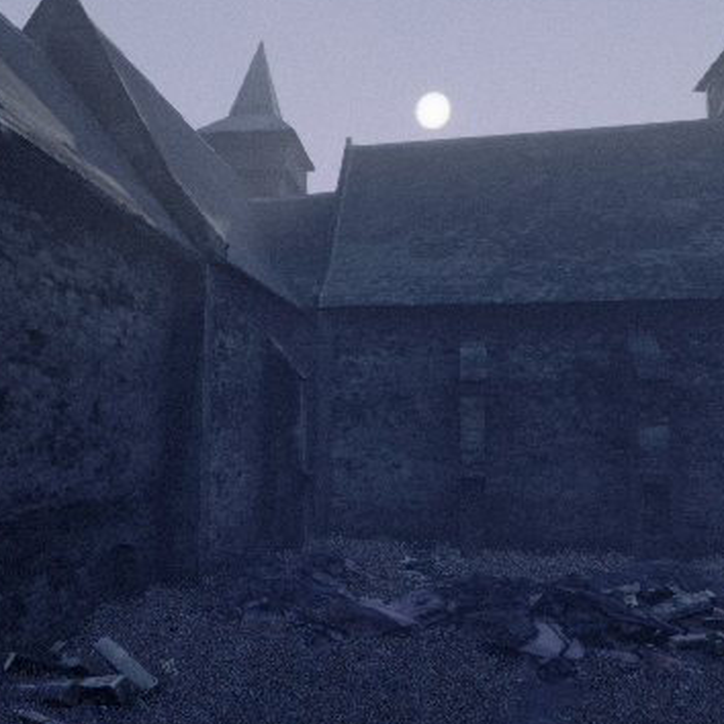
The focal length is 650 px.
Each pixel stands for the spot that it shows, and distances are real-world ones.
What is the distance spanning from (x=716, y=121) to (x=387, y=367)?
43.6 ft

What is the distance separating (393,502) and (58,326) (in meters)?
11.5

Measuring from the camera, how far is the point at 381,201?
2159 cm

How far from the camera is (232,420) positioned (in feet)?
48.2

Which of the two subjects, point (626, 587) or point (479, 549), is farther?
point (479, 549)

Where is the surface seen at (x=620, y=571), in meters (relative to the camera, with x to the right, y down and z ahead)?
(5.20, 4.26, 13.74)

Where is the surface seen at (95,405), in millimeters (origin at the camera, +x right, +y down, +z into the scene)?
(-4316, 709, 10225)

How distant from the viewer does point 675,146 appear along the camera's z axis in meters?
21.2

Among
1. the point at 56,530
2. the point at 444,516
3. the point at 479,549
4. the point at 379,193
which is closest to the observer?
the point at 56,530

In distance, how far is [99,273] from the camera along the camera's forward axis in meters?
10.4

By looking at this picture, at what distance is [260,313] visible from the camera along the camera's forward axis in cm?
1681

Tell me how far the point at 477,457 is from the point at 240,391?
21.1 ft

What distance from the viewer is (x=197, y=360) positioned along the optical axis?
13088 millimetres

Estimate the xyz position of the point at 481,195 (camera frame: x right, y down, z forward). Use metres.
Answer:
(3.71, -5.28, 21.10)

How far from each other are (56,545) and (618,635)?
891cm

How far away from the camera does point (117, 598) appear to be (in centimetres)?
1135

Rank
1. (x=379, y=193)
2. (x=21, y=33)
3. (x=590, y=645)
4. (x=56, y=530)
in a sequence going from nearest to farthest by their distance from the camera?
(x=56, y=530) → (x=590, y=645) → (x=21, y=33) → (x=379, y=193)

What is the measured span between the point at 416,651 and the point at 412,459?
9102 mm

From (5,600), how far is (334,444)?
37.5 ft

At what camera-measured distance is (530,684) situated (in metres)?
9.55

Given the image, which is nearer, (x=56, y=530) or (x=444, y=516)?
(x=56, y=530)

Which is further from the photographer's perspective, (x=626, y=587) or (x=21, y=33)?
(x=21, y=33)

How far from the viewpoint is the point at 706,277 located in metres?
17.8
